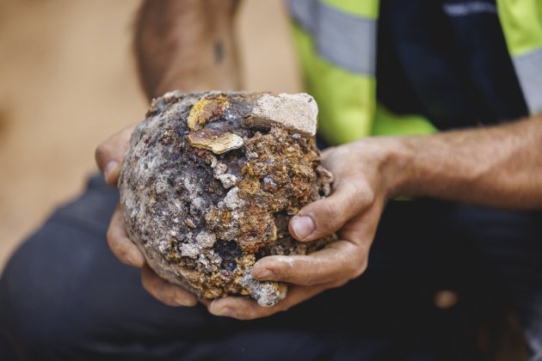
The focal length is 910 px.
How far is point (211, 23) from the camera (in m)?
1.16
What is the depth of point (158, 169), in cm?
80.5
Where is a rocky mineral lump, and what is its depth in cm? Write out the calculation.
Position in the image: (222, 187)
Endpoints: (169, 280), (279, 94)
Span in the image = √((279 - 169)² + (280 - 94)²) = 216 px
Actual span ≈ 19.0 cm
Distance = focal length · actual span / span in the image = 910 · 19.0 / 216 = 80.0 cm
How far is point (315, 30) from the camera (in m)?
1.11
